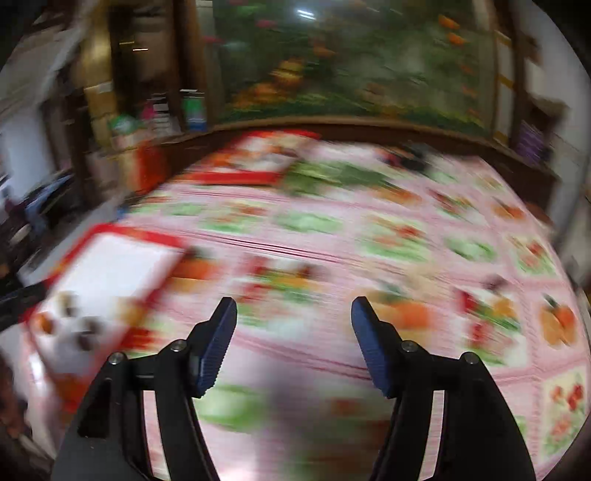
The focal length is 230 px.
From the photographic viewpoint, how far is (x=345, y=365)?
15.2cm

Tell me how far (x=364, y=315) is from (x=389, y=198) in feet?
0.925

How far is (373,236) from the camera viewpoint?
0.857 feet

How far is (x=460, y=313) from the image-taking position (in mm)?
166

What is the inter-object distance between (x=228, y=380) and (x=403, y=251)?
0.219 meters

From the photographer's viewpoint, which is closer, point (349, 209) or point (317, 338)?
point (317, 338)

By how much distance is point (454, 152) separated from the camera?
885 millimetres

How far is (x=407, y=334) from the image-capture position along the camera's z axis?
16.3cm

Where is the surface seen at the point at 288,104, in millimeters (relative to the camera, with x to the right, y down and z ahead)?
(-23, -767, 1085)

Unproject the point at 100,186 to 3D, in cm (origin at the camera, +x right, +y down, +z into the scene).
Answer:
(-350.0, -105.6, 294.4)

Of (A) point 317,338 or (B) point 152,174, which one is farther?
(B) point 152,174

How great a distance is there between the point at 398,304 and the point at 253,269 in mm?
151

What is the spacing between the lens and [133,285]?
22.5cm

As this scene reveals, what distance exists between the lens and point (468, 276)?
0.644ft

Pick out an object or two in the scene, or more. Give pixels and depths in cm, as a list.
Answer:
- tray (110,258): 26.5 cm

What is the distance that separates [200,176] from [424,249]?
42.0 cm

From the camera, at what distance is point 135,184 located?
115.9 centimetres

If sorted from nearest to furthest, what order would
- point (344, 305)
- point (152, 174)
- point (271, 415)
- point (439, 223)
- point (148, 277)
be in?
point (271, 415) → point (344, 305) → point (148, 277) → point (439, 223) → point (152, 174)
